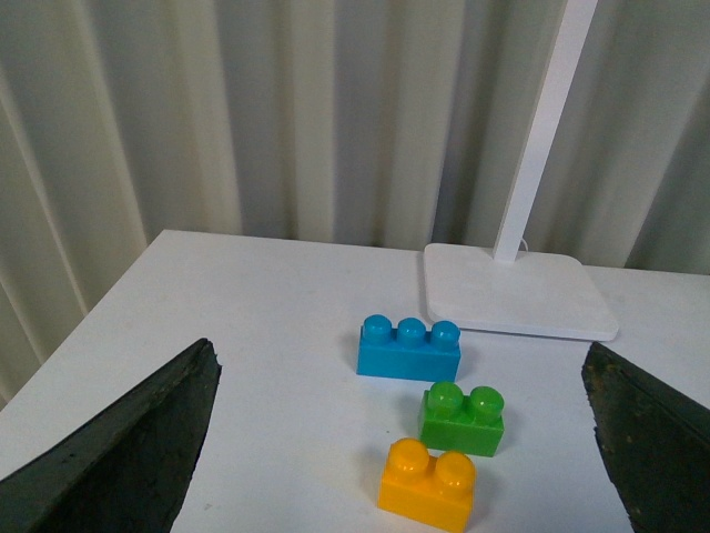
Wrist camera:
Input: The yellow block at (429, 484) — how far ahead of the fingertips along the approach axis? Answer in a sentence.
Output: The fingertips would come level with the yellow block at (429, 484) after a forward move of 4.3 inches.
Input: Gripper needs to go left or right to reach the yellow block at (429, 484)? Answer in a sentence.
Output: Aligning the TCP with the yellow block at (429, 484) requires a shift to the right.
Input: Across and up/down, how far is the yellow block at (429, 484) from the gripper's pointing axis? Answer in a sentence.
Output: Aligning the claw with the yellow block at (429, 484) in the tool frame takes 1.6 inches to the right and 8.2 inches down.
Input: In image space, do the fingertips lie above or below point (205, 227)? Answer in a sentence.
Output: In the image, the fingertips are below point (205, 227).
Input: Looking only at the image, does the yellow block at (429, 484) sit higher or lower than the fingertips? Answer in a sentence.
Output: The yellow block at (429, 484) is lower in the image.
